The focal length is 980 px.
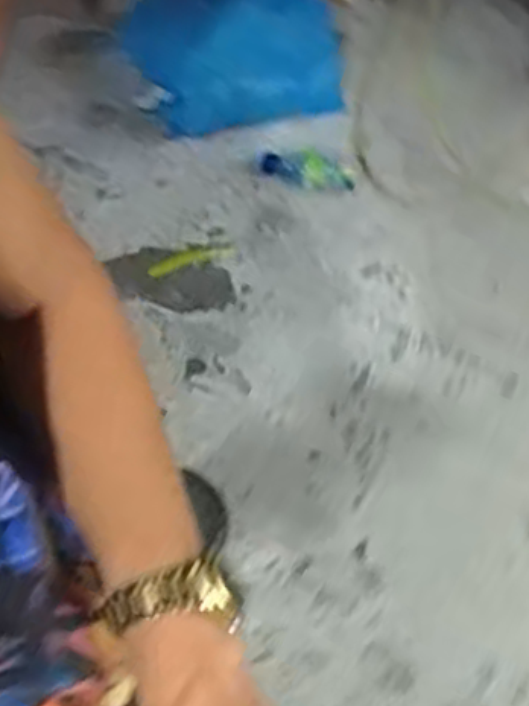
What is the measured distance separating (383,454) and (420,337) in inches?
8.29

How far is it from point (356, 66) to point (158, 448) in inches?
52.79

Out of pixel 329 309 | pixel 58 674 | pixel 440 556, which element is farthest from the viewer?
pixel 329 309

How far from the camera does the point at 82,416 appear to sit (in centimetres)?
47.4

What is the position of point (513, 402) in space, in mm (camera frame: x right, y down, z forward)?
(401, 80, 1542)

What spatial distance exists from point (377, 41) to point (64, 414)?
137.8 cm

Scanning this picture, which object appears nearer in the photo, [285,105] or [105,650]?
[105,650]

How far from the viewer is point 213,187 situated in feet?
5.513

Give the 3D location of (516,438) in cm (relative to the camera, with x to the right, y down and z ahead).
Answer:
(40.1, 13.7, 152.1)

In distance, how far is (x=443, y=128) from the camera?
1671 mm

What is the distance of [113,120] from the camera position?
5.762 feet

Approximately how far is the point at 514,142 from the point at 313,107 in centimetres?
35.2

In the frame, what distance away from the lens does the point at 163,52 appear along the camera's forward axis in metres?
1.777

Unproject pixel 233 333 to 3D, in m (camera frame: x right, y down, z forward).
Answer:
(-0.048, -0.030, 1.591)

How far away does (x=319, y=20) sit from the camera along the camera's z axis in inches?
67.05

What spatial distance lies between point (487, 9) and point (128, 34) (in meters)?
0.661

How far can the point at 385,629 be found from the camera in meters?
1.412

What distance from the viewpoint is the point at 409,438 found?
59.88 inches

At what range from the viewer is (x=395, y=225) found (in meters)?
1.640

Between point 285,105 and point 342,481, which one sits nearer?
point 342,481

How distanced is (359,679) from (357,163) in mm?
841

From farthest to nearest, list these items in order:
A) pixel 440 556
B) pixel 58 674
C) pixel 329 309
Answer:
1. pixel 329 309
2. pixel 440 556
3. pixel 58 674
